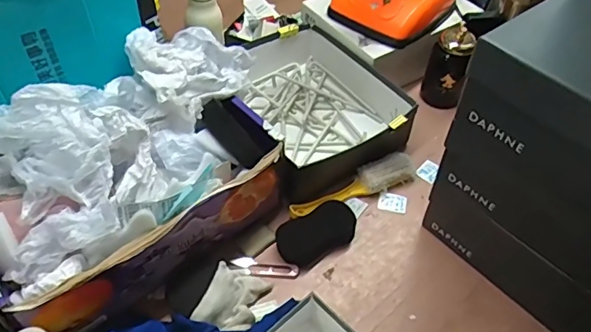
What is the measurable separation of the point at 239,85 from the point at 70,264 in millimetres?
340

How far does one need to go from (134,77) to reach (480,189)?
1.633 ft

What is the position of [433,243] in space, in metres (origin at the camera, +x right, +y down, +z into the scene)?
(0.212, 0.120, 0.785)

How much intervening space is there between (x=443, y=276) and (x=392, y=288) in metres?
0.08

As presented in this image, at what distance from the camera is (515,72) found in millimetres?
520

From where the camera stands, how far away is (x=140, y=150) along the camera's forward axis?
2.218 feet

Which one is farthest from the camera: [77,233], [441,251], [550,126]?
[441,251]

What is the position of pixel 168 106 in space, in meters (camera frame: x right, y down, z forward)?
(-0.176, -0.082, 0.705)

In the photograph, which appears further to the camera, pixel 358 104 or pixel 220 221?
pixel 358 104

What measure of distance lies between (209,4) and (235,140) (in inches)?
10.48

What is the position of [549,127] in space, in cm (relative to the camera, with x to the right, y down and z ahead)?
(25.8, -3.9, 51.8)

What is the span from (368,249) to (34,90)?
50.2 cm

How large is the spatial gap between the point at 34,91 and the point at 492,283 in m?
0.66

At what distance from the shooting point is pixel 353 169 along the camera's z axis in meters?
0.83

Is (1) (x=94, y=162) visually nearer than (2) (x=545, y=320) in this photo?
Yes

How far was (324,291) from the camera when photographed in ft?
2.38

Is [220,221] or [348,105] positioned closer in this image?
[220,221]

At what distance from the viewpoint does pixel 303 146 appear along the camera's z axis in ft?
2.90

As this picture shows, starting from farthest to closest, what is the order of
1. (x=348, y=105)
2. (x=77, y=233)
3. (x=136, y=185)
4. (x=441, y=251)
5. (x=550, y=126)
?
(x=348, y=105), (x=441, y=251), (x=136, y=185), (x=77, y=233), (x=550, y=126)

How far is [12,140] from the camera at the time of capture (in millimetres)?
617

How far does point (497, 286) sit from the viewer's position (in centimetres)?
73.5

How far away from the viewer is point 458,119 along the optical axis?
620 mm

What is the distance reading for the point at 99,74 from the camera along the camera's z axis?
752 mm
